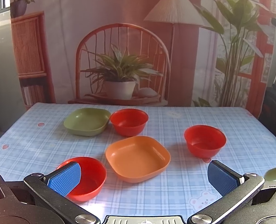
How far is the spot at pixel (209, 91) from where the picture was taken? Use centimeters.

It's 86.1 cm away.

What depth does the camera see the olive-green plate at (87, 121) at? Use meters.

Roughly 0.662 m from the viewpoint.

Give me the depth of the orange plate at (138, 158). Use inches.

19.7 in from the camera.

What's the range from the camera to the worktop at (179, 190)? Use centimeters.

40.8 cm, roughly.

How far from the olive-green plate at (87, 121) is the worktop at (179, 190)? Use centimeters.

About 39.4 cm.

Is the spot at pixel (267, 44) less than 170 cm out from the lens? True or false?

True.

